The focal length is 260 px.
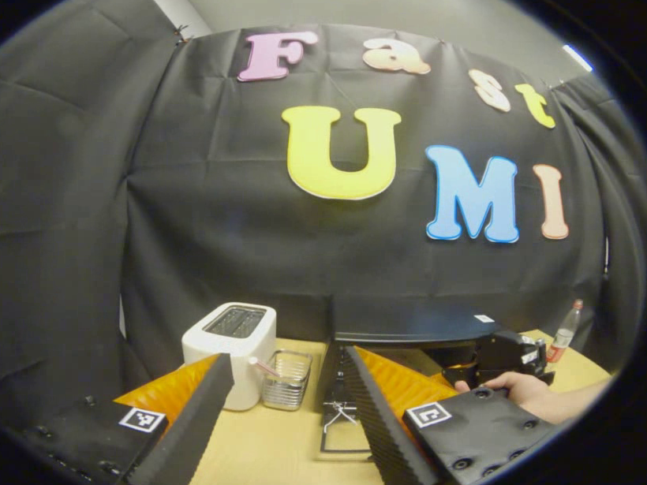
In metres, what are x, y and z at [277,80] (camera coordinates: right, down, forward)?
(-0.130, -0.640, 0.693)

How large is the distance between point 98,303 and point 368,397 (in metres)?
0.727

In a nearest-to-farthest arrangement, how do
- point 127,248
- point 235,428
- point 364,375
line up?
point 364,375
point 235,428
point 127,248

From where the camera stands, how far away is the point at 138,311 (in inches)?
25.19

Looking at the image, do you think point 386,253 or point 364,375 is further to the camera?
point 386,253

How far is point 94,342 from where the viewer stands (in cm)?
41.3

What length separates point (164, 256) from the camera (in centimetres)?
65.3

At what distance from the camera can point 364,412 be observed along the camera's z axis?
93mm

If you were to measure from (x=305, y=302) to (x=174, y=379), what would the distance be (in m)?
0.611

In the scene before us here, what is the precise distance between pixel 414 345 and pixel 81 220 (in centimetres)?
79.5

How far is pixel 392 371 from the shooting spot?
0.115m

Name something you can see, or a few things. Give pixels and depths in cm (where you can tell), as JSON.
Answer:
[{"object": "bottle", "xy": [564, 327]}, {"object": "oven", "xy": [406, 323], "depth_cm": 42.0}, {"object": "white toaster", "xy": [231, 343], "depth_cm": 35.1}, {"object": "small wire basket", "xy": [286, 378]}]

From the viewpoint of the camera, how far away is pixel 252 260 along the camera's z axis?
67.5cm

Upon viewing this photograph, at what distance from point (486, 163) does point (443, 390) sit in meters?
0.883

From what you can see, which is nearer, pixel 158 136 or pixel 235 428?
pixel 235 428

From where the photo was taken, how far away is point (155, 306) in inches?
25.45

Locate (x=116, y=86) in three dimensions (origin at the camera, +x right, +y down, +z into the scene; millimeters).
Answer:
(-628, -588, 441)

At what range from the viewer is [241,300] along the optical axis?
0.686 m
